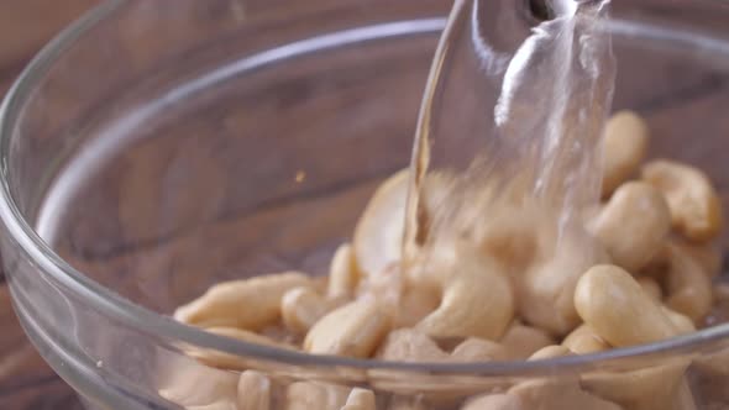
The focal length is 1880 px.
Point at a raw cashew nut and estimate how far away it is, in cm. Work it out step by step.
Position in the image: (241, 301)
Opposite edges: (174, 317), (310, 283)
Size in pixels = sqrt((310 - 174)^2 + (317 - 283)^2) = 140 px
True size: about 2.5 cm
Distance = focal length * true size / size in pixels = 1880 * 2.5 / 140 = 33.6 cm
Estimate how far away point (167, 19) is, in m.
0.369
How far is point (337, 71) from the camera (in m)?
0.393
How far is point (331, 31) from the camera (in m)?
0.389
